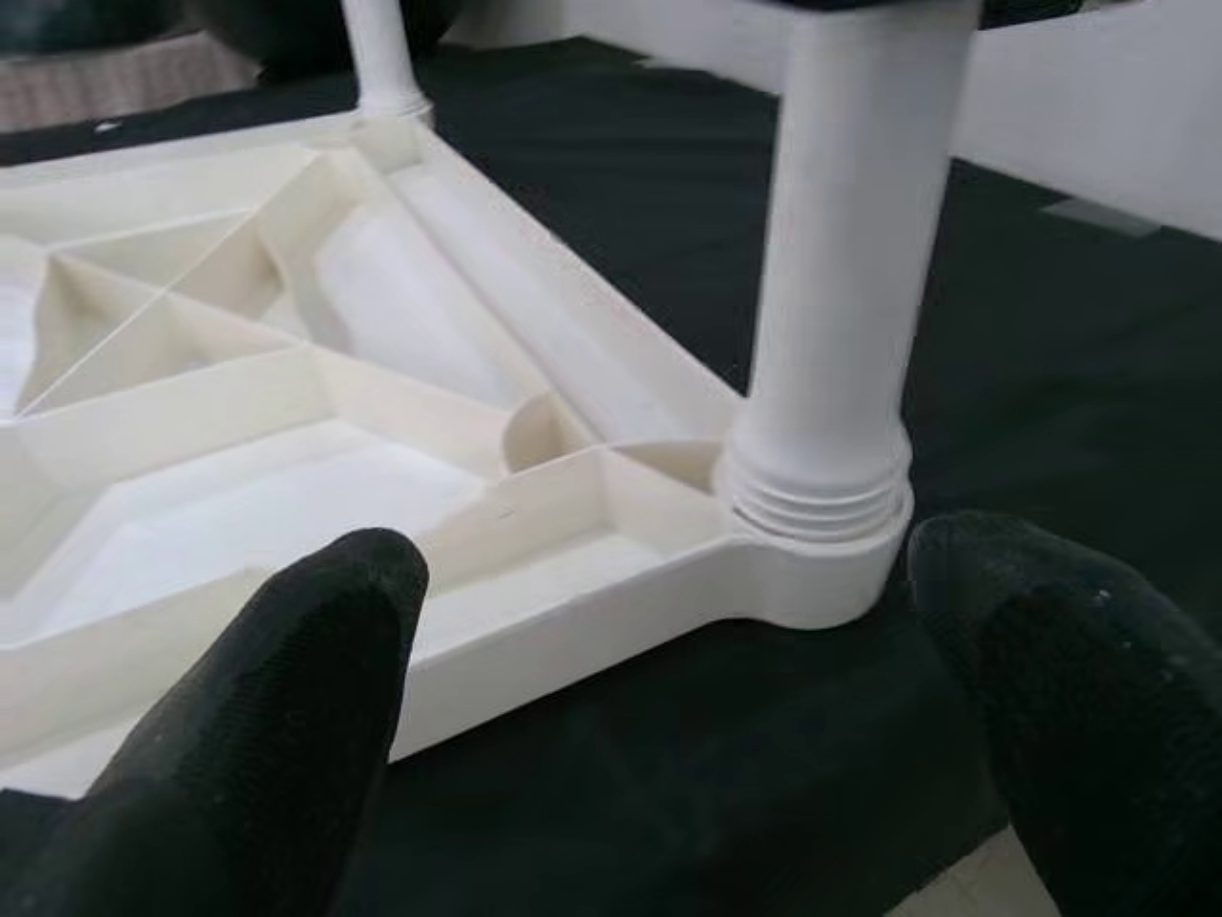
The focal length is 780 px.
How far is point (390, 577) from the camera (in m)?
0.089
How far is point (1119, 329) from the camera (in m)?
0.352
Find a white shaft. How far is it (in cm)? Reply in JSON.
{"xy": [816, 457], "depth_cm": 19.2}
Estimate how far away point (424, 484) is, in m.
0.273
